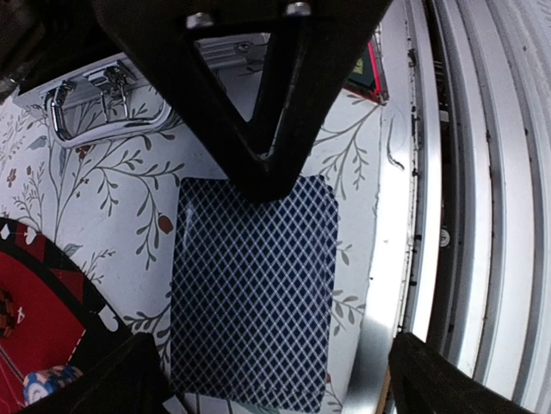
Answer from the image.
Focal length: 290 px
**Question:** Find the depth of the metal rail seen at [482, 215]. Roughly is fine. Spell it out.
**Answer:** twelve centimetres

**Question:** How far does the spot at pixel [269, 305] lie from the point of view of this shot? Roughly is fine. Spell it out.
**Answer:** twelve centimetres

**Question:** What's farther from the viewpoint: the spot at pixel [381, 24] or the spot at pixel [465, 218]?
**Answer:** the spot at pixel [381, 24]

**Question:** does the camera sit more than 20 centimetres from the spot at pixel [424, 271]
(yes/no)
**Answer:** no

